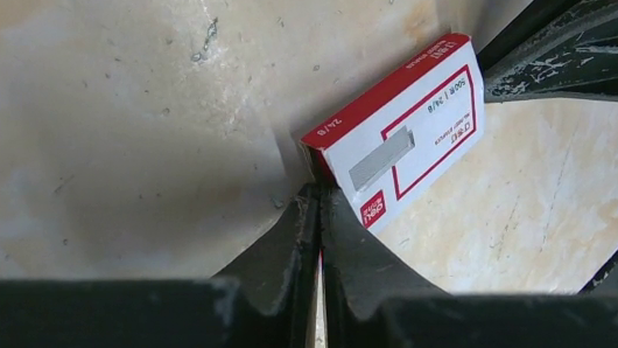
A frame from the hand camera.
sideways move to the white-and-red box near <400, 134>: Right by 25 mm.
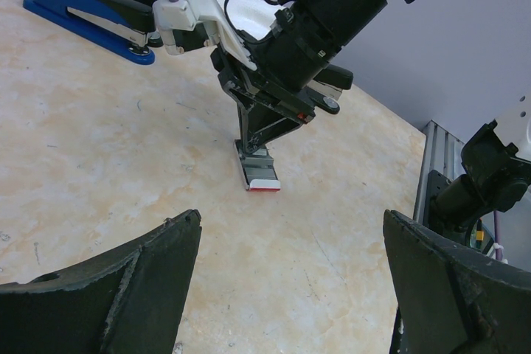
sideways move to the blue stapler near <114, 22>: Left by 212 mm.
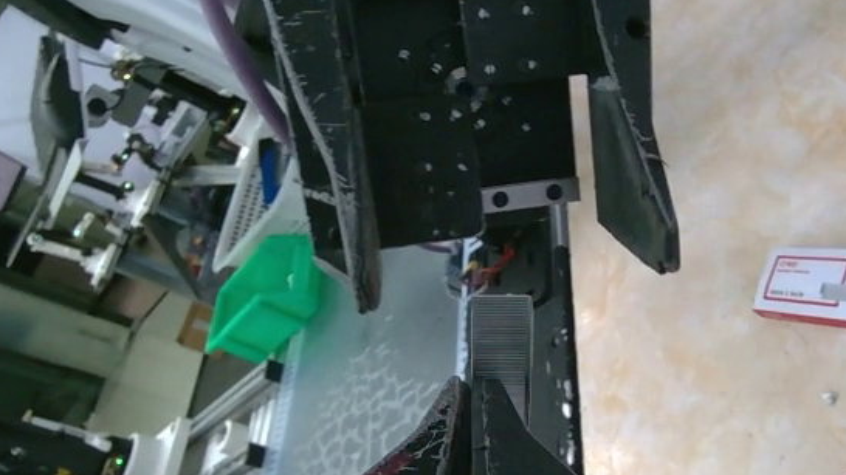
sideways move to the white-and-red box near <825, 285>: Right by 175 mm.
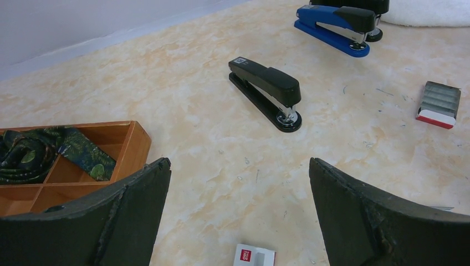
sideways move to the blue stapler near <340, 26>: Right by 167 mm.
